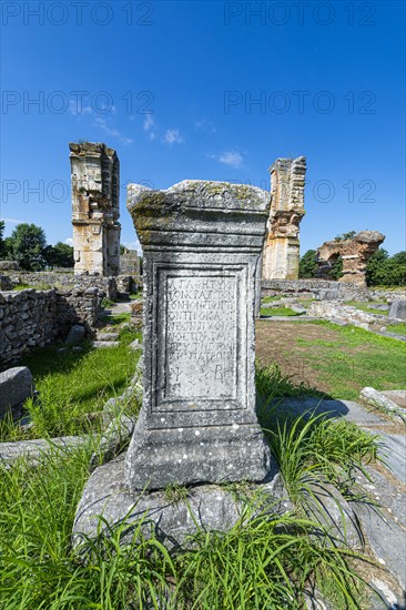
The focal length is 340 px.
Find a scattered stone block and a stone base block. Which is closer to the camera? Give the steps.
Scattered stone block: pixel (378, 399), depth ~ 271.3 cm
Stone base block: pixel (169, 507), depth ~ 143.2 cm
Depths: 143.2 < 271.3
Closer to the camera: stone base block
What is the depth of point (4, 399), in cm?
264.1
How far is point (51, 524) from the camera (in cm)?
139.5
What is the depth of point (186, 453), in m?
1.527
